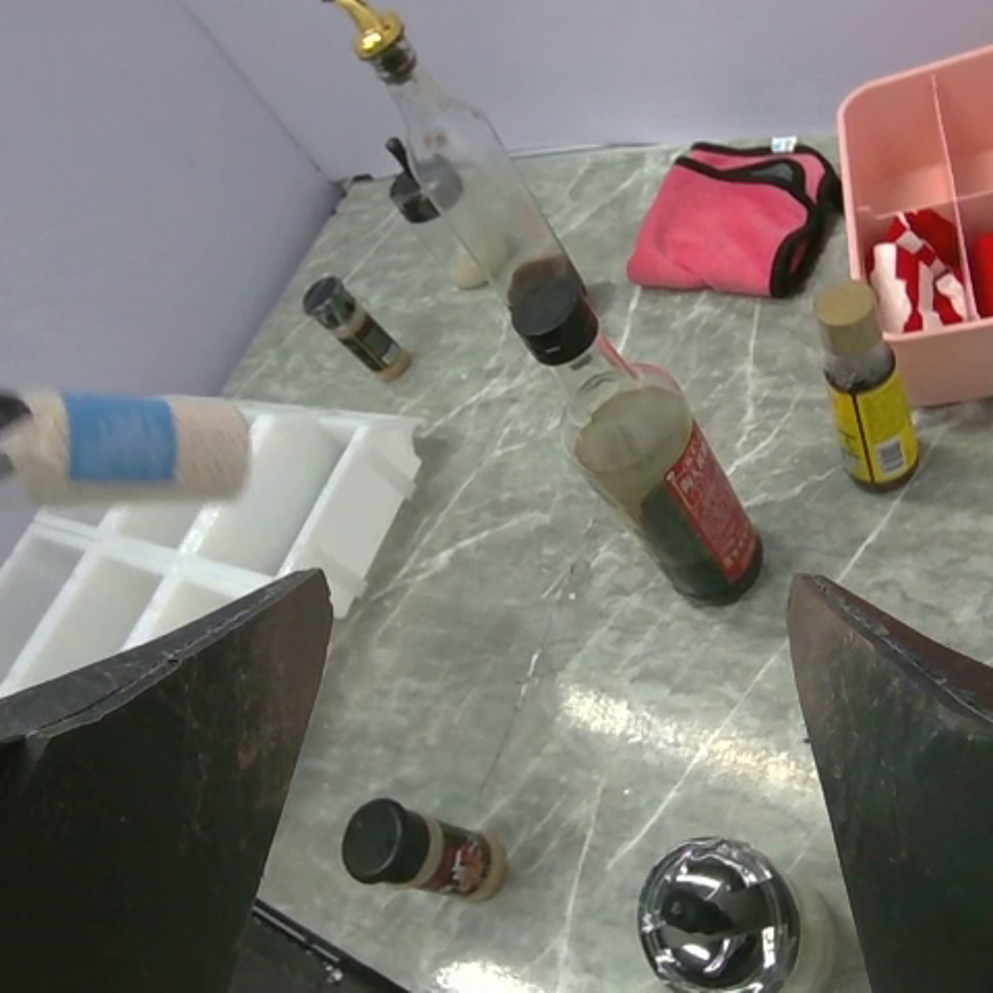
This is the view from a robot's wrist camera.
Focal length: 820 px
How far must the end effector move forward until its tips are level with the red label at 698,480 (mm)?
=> 184 mm
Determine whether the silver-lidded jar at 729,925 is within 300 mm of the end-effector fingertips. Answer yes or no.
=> yes
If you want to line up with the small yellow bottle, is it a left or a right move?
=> right
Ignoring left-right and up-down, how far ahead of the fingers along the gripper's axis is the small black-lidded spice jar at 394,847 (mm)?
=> 40 mm
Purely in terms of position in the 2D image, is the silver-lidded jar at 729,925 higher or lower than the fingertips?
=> lower
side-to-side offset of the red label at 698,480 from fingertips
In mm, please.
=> right 61 mm
